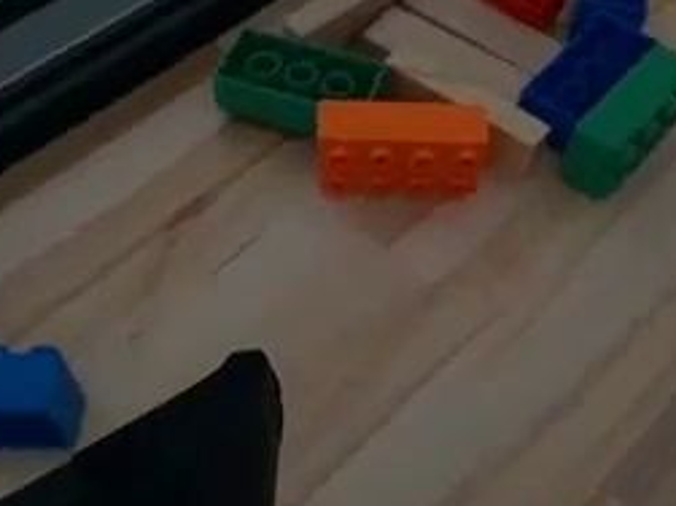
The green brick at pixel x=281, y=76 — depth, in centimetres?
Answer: 35.7cm.
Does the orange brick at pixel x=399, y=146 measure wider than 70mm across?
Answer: No.
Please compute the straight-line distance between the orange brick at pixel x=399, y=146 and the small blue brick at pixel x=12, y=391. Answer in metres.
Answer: 0.154m.
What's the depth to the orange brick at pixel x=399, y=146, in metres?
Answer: 0.326m.
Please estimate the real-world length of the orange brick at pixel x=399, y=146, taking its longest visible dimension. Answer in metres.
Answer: 0.064m.
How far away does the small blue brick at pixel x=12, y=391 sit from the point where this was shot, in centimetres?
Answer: 25.8cm.
